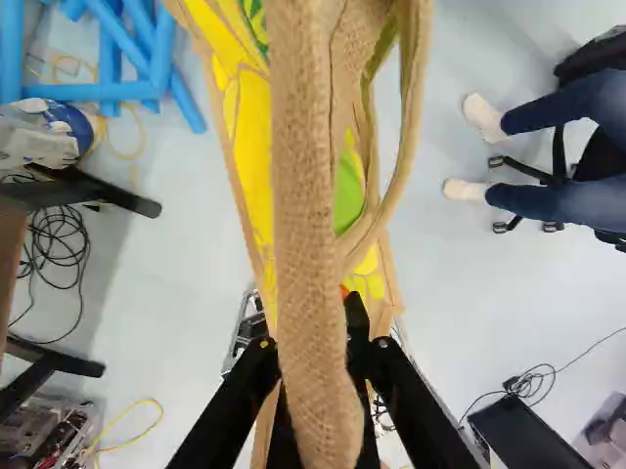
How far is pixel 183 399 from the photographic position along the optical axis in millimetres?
1273

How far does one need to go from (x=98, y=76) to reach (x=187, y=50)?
1.116 ft

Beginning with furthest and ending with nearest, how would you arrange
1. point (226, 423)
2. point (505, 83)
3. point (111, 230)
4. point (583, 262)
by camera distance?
point (583, 262)
point (505, 83)
point (111, 230)
point (226, 423)

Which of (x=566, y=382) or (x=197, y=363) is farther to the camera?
(x=566, y=382)

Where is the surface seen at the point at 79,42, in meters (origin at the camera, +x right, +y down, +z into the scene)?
(-0.885, -0.739, 0.800)

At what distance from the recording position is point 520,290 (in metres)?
1.535

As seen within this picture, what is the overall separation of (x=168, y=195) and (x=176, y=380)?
98.4 cm

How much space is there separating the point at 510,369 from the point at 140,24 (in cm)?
278.9

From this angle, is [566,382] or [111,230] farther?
[566,382]

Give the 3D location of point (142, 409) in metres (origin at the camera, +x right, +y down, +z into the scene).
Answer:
(-0.979, 0.921, 1.244)

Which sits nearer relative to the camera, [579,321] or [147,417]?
[147,417]

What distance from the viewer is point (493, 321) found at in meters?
1.558

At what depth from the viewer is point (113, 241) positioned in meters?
1.013

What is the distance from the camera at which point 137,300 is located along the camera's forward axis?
1.096m

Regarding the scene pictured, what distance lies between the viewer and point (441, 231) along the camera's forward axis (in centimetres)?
130.7

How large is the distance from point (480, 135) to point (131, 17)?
1.538m

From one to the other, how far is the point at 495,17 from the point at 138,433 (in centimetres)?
289.8

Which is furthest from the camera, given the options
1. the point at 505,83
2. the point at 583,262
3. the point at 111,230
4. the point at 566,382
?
the point at 566,382

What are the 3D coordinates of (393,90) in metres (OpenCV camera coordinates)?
(0.337, -0.703, 1.062)

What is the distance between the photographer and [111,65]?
2.605 feet

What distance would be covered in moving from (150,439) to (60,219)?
1292 mm

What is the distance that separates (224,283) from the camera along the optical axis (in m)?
1.151

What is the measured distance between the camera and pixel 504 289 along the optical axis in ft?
4.933
